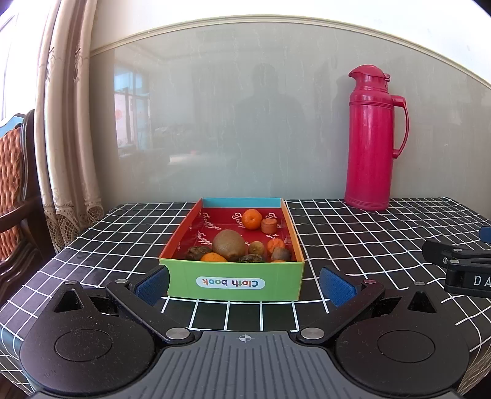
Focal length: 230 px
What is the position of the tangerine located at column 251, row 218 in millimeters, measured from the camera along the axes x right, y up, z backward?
(11, -12, -439)
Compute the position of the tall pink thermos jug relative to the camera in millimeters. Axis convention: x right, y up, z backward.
(319, 144, -502)
